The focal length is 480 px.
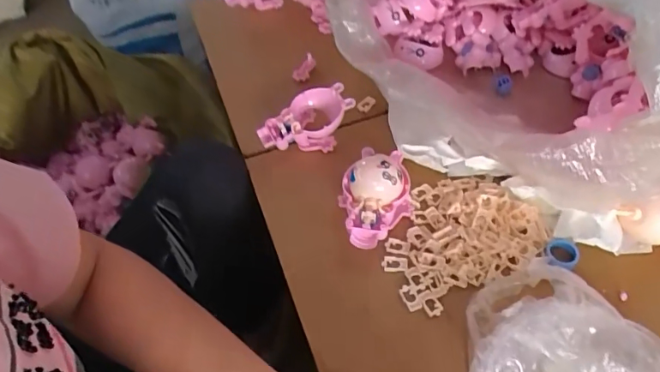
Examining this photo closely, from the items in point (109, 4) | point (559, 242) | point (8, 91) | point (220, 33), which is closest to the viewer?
point (559, 242)

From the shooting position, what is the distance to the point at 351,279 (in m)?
0.427

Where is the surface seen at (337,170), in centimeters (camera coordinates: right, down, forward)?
(0.8, -1.7, 50.7)

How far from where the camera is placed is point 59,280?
0.312 meters

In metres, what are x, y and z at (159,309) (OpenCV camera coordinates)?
(-0.121, 0.088, 0.344)

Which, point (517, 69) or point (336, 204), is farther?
point (517, 69)

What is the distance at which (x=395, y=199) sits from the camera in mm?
427

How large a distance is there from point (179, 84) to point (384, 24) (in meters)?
0.436

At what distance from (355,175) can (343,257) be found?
7.6 centimetres

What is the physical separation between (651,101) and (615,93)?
131mm

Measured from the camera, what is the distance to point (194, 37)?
1.232 metres

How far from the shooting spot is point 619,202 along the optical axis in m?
0.397

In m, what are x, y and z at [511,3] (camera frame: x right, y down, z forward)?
(0.220, -0.222, 0.585)

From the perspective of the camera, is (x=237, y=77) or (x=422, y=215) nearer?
(x=422, y=215)

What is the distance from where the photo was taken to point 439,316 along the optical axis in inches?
15.42

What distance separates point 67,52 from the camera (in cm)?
84.0

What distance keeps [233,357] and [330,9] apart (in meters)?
0.453

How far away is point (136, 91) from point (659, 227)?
2.692 feet

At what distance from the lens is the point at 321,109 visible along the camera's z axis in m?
0.539

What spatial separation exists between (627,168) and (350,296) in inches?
9.38

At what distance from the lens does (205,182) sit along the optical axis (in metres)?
0.477

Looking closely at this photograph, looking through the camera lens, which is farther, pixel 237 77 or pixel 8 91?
pixel 237 77

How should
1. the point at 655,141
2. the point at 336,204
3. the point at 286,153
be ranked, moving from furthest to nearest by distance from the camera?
1. the point at 286,153
2. the point at 336,204
3. the point at 655,141
